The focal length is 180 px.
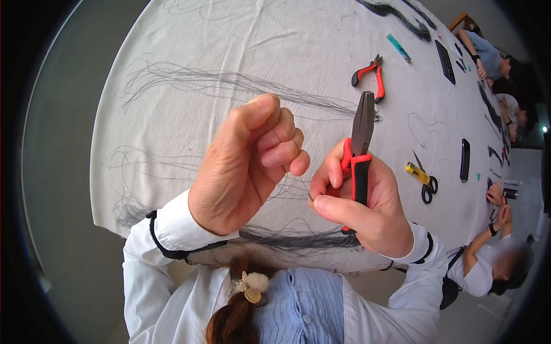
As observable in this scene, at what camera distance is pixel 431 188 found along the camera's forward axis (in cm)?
31.9

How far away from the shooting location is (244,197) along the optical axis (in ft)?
0.423

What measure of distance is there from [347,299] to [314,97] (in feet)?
1.002

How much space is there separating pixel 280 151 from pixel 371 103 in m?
0.066

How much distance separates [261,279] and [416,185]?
1.183 feet

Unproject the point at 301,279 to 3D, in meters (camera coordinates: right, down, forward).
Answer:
(0.019, 0.148, 0.213)

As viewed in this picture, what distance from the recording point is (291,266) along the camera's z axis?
28.0 centimetres

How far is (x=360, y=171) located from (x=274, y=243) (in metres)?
0.208

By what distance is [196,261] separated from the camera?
25.9 centimetres

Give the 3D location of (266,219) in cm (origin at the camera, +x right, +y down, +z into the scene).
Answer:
(-3.3, 7.2, 26.9)

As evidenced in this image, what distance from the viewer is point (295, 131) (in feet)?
0.426

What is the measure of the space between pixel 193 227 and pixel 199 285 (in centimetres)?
13.6

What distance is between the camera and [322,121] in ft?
0.883

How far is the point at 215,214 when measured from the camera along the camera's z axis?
0.114 metres

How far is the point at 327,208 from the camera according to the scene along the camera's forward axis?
12.3 cm

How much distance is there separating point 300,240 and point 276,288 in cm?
9.6

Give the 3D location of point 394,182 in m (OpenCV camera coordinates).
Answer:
(0.087, 0.007, 0.124)

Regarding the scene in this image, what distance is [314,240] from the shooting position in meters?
0.282
